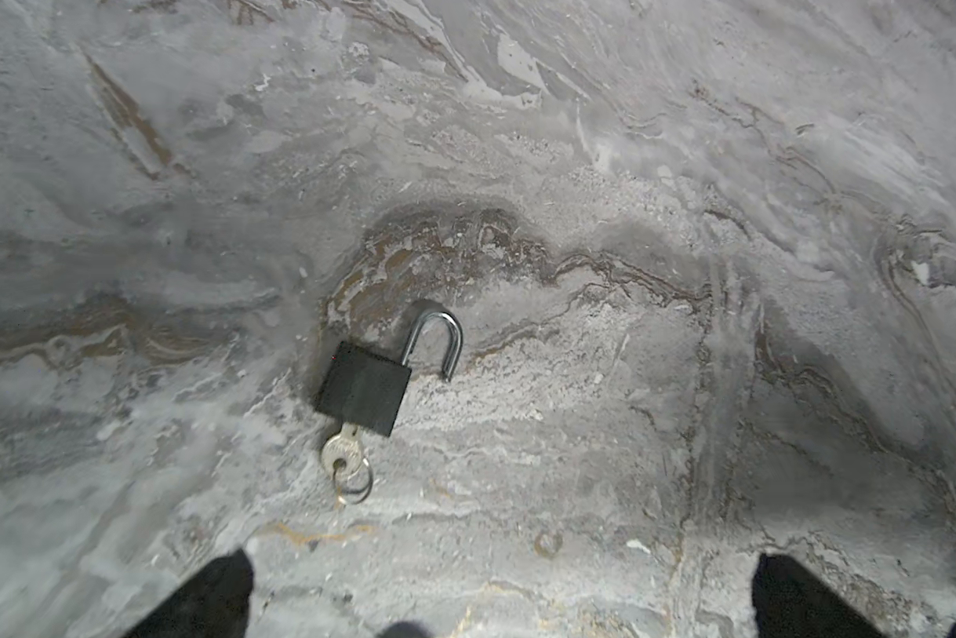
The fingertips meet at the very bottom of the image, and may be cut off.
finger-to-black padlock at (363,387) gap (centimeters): 13
